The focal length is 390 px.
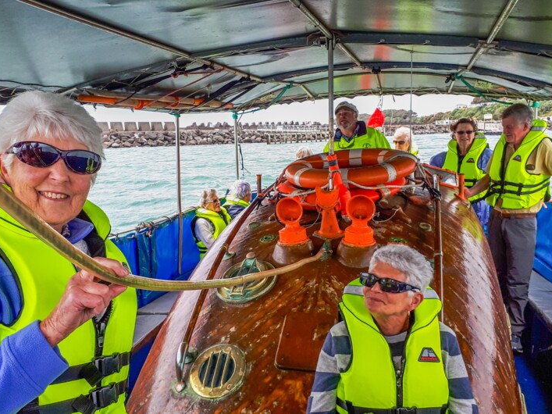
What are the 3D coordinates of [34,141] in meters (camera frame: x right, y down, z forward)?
(-0.65, -0.17, 1.02)

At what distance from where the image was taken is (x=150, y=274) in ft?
16.9

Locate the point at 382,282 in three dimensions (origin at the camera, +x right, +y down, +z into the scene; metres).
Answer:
(0.43, 0.30, 1.57)

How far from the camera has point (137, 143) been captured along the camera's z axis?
117 feet

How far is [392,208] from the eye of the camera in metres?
2.78

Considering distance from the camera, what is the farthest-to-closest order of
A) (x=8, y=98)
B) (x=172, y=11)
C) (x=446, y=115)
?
(x=446, y=115), (x=8, y=98), (x=172, y=11)

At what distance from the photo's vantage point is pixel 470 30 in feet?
9.43

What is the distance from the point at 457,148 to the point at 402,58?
1.87m

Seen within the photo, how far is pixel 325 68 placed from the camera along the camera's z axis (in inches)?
179

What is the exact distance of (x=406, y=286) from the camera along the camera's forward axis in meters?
1.56

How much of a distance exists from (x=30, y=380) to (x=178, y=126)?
16.1ft

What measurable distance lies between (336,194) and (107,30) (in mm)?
1640

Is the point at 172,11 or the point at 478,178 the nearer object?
the point at 172,11

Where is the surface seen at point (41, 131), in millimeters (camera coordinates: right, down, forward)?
(-634, -204, 1030)

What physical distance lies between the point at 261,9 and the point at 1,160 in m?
1.90

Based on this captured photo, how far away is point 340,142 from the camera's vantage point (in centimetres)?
484

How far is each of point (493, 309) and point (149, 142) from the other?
37.0 meters

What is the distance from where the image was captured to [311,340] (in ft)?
5.76

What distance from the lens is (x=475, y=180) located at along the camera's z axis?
5.30 meters

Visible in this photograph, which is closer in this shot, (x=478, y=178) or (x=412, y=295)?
(x=412, y=295)

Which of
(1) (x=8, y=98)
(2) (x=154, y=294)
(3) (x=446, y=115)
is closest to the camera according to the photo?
(1) (x=8, y=98)

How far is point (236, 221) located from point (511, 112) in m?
2.87

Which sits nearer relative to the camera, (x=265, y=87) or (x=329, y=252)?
(x=329, y=252)
